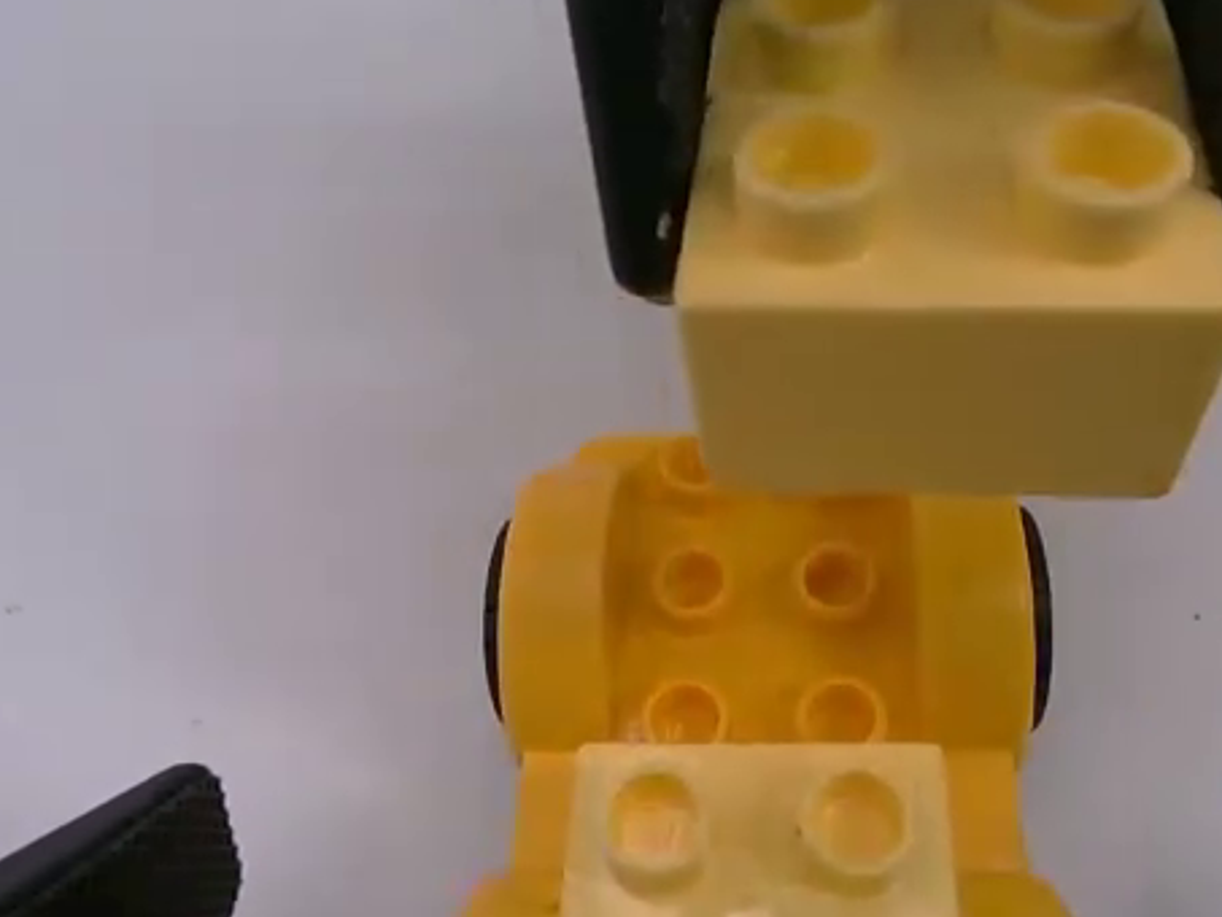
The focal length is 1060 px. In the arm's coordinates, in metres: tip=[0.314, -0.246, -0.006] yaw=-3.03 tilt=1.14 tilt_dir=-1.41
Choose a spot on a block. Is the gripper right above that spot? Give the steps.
Block: at (958, 279)
Where the gripper would land: (737, 818)
Error right in the image ~ 0.019 m
Error up in the image ~ 0.011 m
Image right, in the arm's axes = (cos(yaw), sin(yaw)) = (cos(-3.03), sin(-3.03)) = (-0.994, -0.111)
Image up, in the arm's axes = (-sin(yaw), cos(yaw)) = (0.111, -0.994)
Move = error right * image right + error up * image up = 0.019 * (-0.994, -0.111) + 0.011 * (0.111, -0.994) = (-0.018, -0.013) m
Goal = tip + move = (0.314, -0.246) + (-0.018, -0.013) = (0.296, -0.259) m
Length of the move = sqrt((-0.018)**2 + (-0.013)**2) = 0.022 m
Lined up (within 0.02 m)? 0.022 >= 0.02, so no
